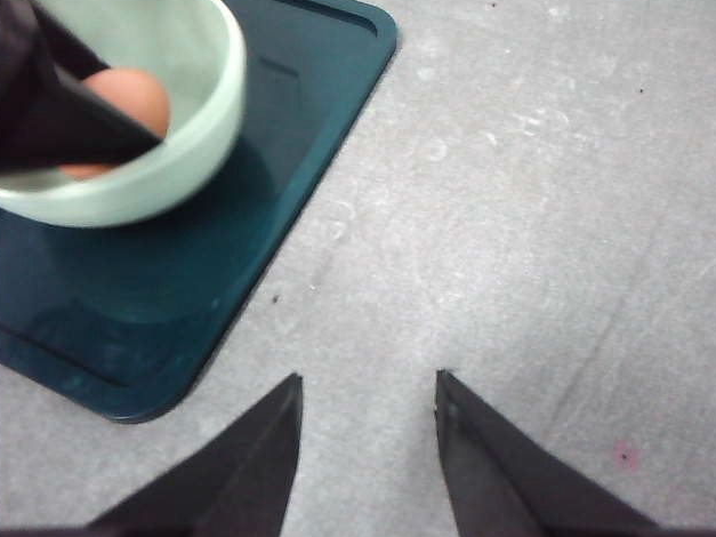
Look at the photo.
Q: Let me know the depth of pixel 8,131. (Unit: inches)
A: 6.2 inches.
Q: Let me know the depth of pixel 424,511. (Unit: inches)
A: 7.7 inches.
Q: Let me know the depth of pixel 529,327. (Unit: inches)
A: 9.0 inches.
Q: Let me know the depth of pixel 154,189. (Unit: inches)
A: 7.7 inches.
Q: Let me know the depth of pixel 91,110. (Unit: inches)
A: 6.7 inches.
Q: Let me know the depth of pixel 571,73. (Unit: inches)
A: 11.9 inches.
